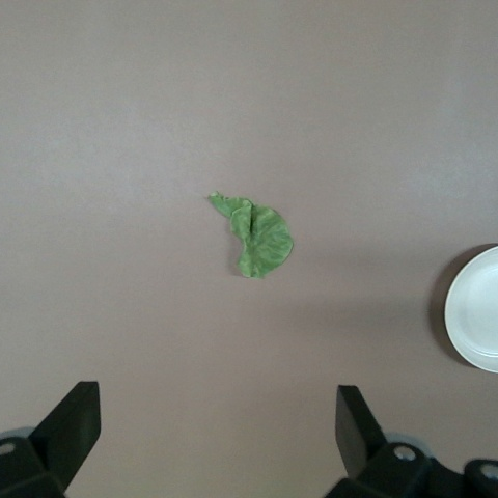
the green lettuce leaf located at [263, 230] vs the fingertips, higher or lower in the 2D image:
higher
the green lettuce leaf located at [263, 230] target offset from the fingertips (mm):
38 right, 57 up and 440 forward
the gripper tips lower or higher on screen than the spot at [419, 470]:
higher
